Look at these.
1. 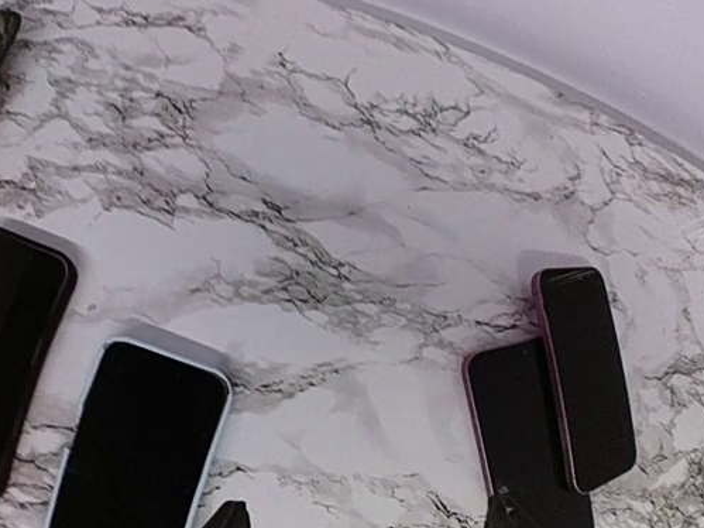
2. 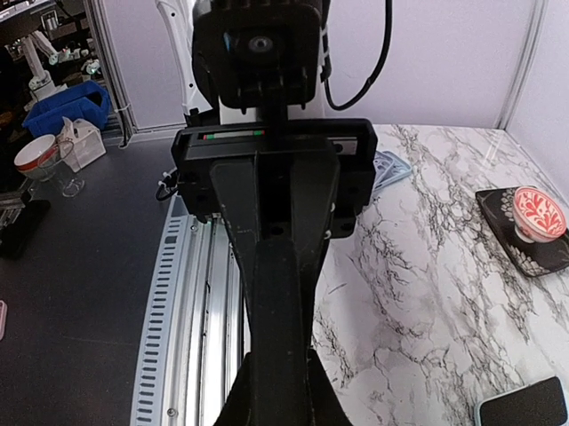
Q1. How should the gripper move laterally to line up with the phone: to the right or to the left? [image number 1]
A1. right

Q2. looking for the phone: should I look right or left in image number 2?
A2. right

